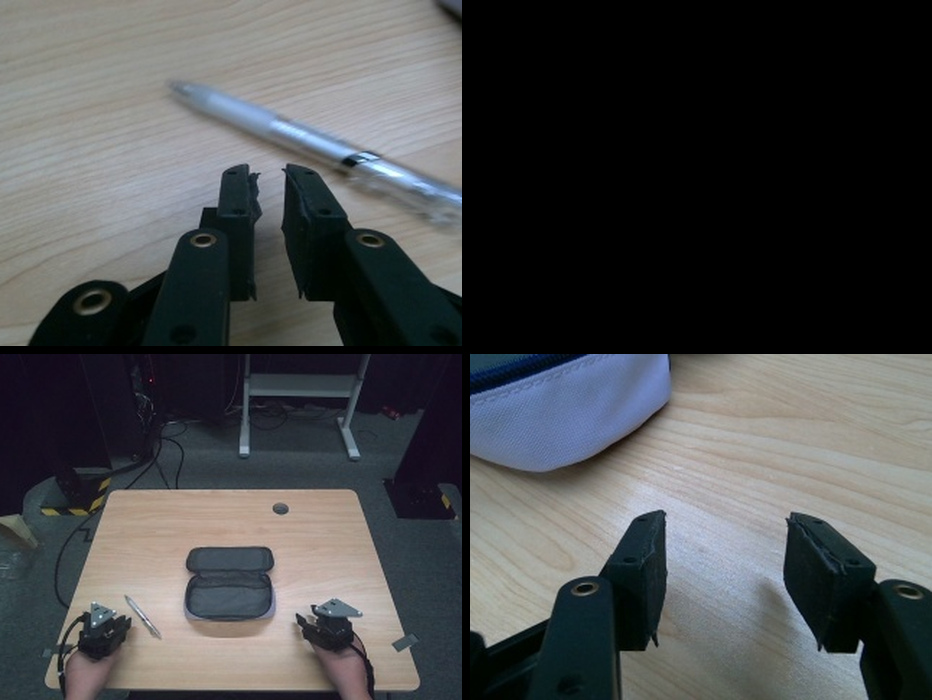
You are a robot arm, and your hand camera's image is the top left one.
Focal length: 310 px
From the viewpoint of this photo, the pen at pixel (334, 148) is 0.125 m away.
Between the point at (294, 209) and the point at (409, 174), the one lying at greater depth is the point at (409, 174).
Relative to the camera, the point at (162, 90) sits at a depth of 0.152 m.
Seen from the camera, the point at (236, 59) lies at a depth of 0.159 m.
